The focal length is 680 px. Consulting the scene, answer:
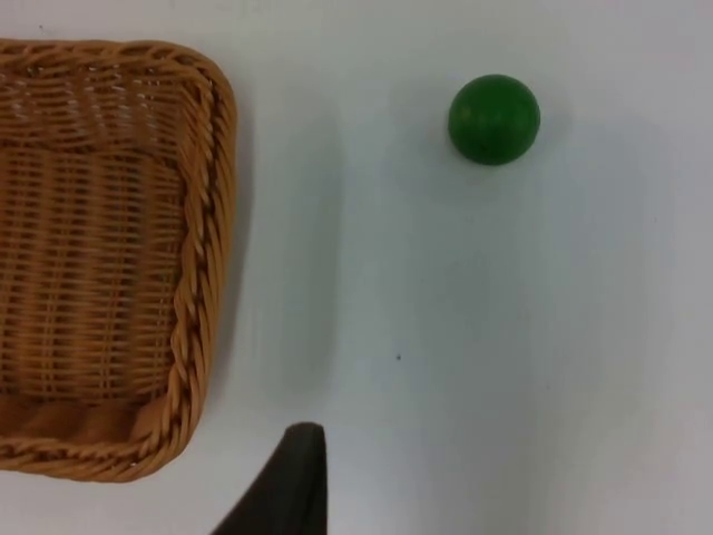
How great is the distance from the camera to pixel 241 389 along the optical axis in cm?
33.8

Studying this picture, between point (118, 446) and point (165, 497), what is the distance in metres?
0.071

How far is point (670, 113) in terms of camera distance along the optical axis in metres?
0.362

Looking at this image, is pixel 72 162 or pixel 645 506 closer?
pixel 645 506

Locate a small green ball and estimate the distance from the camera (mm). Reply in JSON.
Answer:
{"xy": [494, 118], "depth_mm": 328}

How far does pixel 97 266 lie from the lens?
340 millimetres

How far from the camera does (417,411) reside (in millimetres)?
333

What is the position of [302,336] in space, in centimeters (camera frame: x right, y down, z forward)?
(-2.7, 2.5, 34.3)

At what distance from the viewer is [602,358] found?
0.336 meters

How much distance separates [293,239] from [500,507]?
167mm

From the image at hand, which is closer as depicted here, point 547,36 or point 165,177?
point 165,177

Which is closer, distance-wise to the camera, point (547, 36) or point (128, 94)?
point (128, 94)

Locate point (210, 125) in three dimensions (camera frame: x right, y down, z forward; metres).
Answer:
(-0.065, -0.073, 0.306)

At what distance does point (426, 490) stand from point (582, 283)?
5.08 inches

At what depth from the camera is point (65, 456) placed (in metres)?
0.270

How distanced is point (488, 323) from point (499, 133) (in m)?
0.094

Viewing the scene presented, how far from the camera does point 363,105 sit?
369 mm

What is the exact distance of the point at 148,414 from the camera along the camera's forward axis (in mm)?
302
